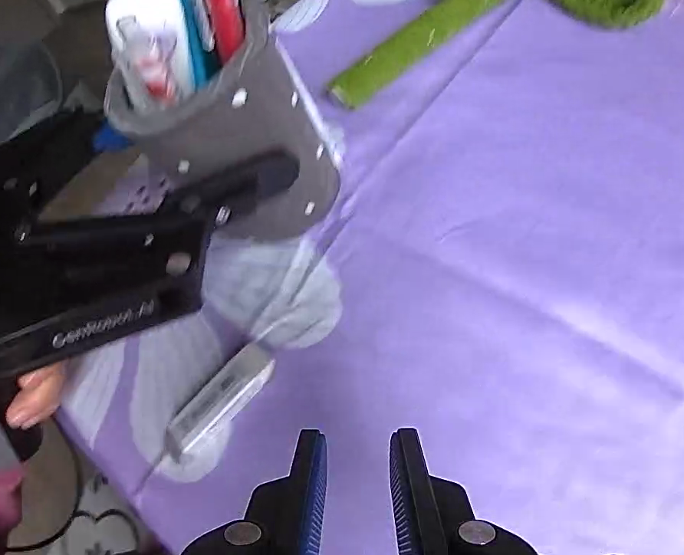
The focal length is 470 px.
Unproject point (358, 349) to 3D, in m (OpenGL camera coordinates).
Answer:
(0.007, -0.029, -0.188)

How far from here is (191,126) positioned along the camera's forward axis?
14.7 cm

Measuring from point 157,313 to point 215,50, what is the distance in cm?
9.0

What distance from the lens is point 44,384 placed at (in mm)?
175

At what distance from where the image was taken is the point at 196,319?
0.223 m

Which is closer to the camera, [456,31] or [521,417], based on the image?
[521,417]

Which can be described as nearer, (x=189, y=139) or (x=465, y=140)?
(x=189, y=139)

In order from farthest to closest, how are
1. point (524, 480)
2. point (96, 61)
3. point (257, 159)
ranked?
1. point (96, 61)
2. point (257, 159)
3. point (524, 480)

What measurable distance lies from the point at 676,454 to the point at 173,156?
8.27 inches

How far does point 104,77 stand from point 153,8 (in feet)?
6.501

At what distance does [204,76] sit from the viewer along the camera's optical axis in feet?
0.485

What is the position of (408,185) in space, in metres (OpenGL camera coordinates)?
(0.031, 0.044, -0.219)

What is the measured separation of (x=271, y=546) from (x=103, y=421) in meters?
0.177

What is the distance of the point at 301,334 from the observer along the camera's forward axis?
199 mm

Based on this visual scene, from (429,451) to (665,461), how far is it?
88 mm

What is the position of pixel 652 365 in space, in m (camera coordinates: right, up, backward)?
(0.114, -0.030, -0.145)

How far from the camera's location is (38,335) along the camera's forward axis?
0.110 m

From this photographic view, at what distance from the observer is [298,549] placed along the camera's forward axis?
0.243ft

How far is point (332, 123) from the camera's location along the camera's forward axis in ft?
0.845

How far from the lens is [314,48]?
1.007 feet

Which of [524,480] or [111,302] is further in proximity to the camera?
[524,480]

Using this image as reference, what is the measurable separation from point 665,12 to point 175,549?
1.389 feet

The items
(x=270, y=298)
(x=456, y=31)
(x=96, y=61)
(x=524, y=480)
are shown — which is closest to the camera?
(x=524, y=480)
